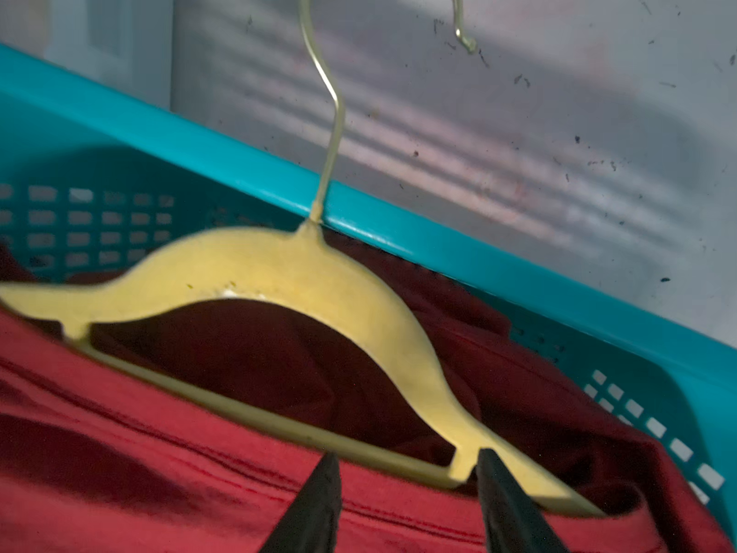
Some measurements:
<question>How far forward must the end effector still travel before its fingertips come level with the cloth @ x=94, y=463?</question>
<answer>0.5 in along the approach axis.</answer>
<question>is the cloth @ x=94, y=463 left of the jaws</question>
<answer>yes</answer>
